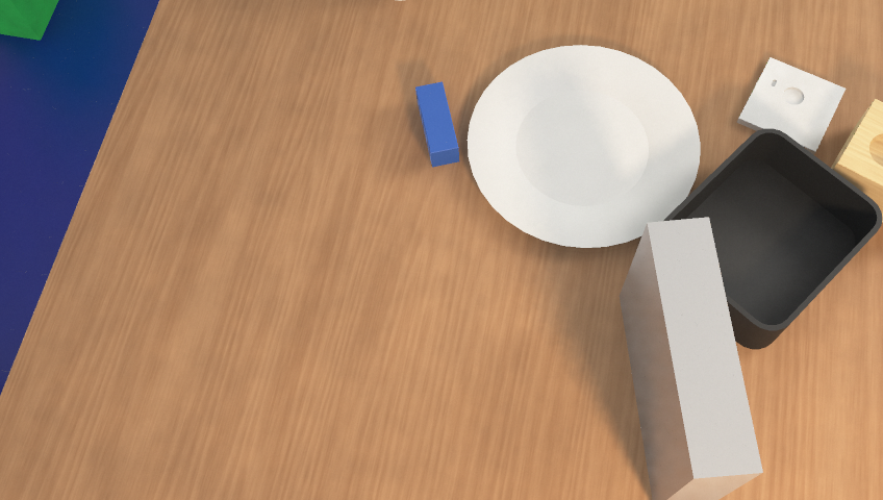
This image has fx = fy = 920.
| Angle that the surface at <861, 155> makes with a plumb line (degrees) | 90 |
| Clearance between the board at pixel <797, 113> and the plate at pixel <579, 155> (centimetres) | 5.0 |
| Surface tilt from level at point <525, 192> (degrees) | 17 |
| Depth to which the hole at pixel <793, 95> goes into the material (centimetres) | 0.4 |
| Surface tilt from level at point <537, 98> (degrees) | 15 |
